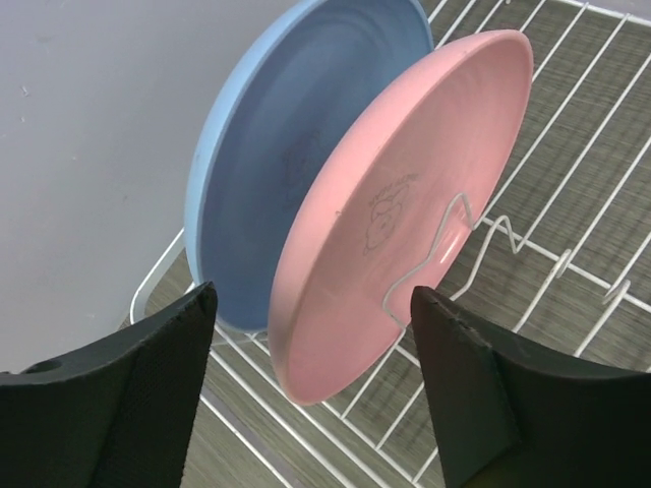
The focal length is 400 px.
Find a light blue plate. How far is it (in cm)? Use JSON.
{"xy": [327, 58], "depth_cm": 18.7}
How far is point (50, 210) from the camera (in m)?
0.291
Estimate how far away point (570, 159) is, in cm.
29.3
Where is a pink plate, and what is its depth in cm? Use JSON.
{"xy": [434, 137], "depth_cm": 19.2}
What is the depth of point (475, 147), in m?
0.221
